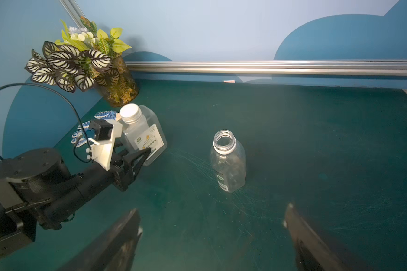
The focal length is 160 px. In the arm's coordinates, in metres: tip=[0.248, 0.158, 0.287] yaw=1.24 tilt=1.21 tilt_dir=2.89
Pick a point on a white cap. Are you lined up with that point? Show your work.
White cap: pixel (130, 113)
Going straight down, the gripper lands at: (237, 262)
Offset right in the picture ≈ -0.197 m
Offset up in the picture ≈ 0.225 m
Picture right, in the arm's axes = (cos(yaw), sin(yaw)) = (cos(1.24), sin(1.24)) = (0.325, 0.946)
Picture up, in the arm's axes = (-sin(yaw), cos(yaw)) = (-0.946, 0.325)
Move = offset right · picture right + offset up · picture up = -0.197 · (0.325, 0.946) + 0.225 · (-0.946, 0.325) = (-0.277, -0.113) m
Goal = tip + move = (0.248, 0.158) + (-0.277, -0.113) = (-0.029, 0.045) m
Distance to move = √((-0.277)² + (-0.113)²) = 0.299 m
Lined up (within 0.02 m)? 0.299 ≥ 0.02, so no
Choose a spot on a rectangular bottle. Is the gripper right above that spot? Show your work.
Rectangular bottle: pixel (153, 139)
Going straight down, the gripper lands at: (237, 262)
Offset right in the picture ≈ -0.185 m
Offset up in the picture ≈ 0.224 m
Picture right, in the arm's axes = (cos(yaw), sin(yaw)) = (cos(1.24), sin(1.24)) = (0.325, 0.946)
Picture up, in the arm's axes = (-sin(yaw), cos(yaw)) = (-0.946, 0.325)
Move = offset right · picture right + offset up · picture up = -0.185 · (0.325, 0.946) + 0.224 · (-0.946, 0.325) = (-0.272, -0.102) m
Goal = tip + move = (0.248, 0.158) + (-0.272, -0.102) = (-0.024, 0.056) m
Distance to move = √((-0.272)² + (-0.102)²) = 0.290 m
Lined up (within 0.02 m)? 0.290 ≥ 0.02, so no
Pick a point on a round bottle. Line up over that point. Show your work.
Round bottle: pixel (228, 161)
Going straight down, the gripper lands at: (237, 262)
Offset right in the picture ≈ 0.004 m
Offset up in the picture ≈ 0.126 m
Picture right, in the arm's axes = (cos(yaw), sin(yaw)) = (cos(1.24), sin(1.24)) = (0.325, 0.946)
Picture up, in the arm's axes = (-sin(yaw), cos(yaw)) = (-0.946, 0.325)
Move = offset right · picture right + offset up · picture up = 0.004 · (0.325, 0.946) + 0.126 · (-0.946, 0.325) = (-0.118, 0.045) m
Goal = tip + move = (0.248, 0.158) + (-0.118, 0.045) = (0.130, 0.203) m
Distance to move = √((-0.118)² + 0.045²) = 0.126 m
Lined up before the move (within 0.02 m)? 0.126 ≥ 0.02, so no
